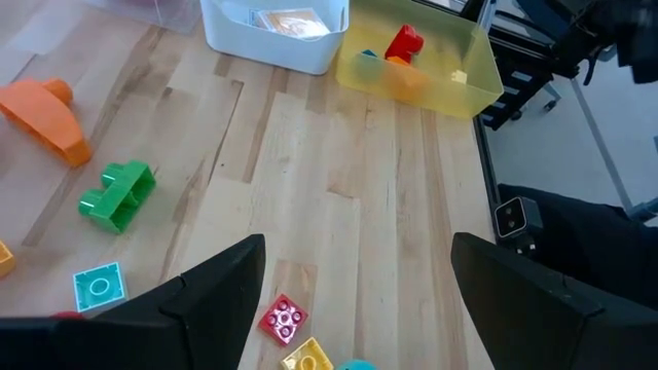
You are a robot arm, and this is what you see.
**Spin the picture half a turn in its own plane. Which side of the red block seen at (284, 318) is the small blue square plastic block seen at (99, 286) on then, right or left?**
right

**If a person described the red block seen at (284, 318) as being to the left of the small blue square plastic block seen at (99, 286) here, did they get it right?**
no

